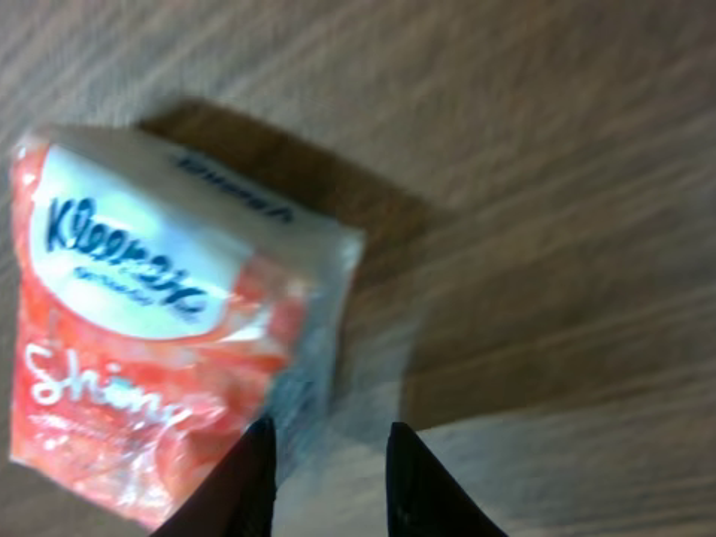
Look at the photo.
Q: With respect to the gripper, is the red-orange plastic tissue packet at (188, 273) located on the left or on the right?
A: Left
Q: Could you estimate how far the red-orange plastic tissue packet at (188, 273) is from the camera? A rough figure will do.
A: About 3 in
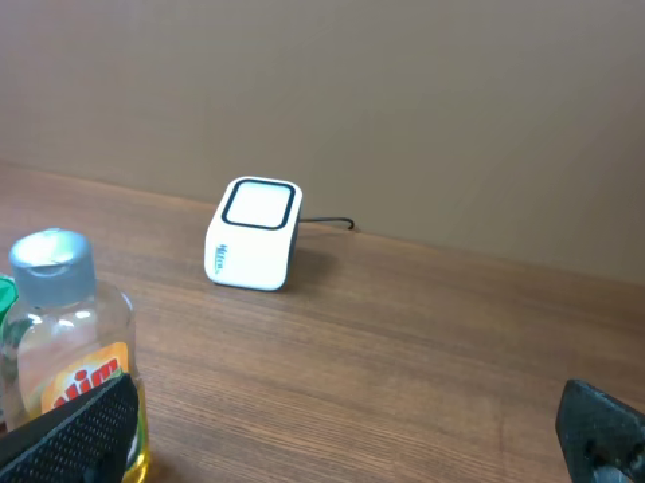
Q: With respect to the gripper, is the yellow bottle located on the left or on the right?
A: Left
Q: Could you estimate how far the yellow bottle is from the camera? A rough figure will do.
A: About 8 in
